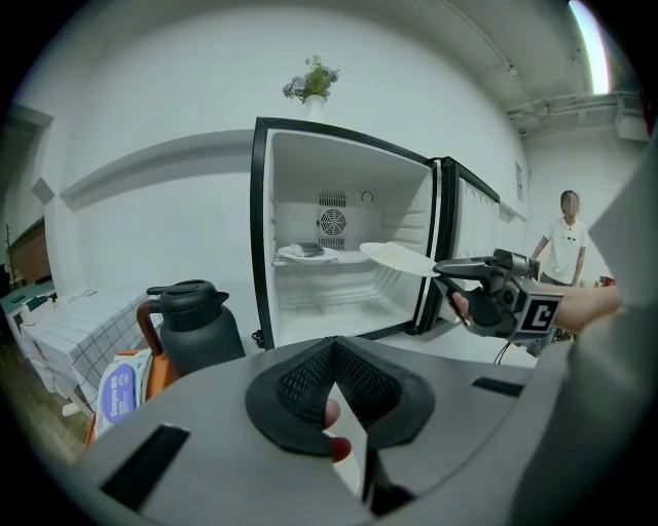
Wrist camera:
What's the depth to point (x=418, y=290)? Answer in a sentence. The camera is 39.2 centimetres from point (x=418, y=290).
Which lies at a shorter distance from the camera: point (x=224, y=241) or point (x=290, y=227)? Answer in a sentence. That would be point (x=290, y=227).
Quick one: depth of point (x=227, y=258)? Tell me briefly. Estimated at 74.0 centimetres.
